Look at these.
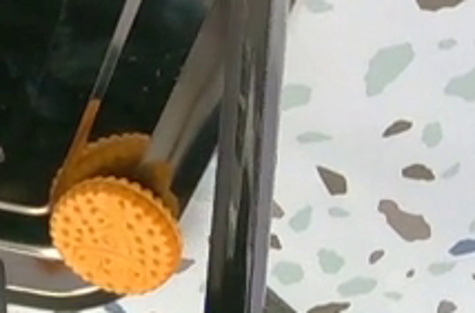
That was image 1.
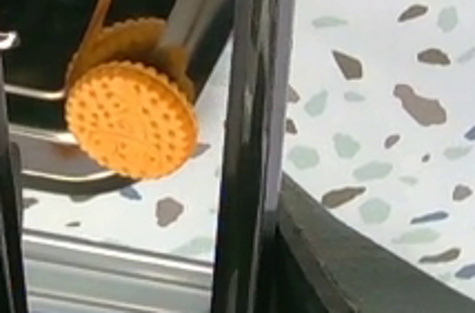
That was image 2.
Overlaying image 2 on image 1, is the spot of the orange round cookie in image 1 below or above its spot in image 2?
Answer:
below
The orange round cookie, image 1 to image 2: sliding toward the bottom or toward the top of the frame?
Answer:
toward the top
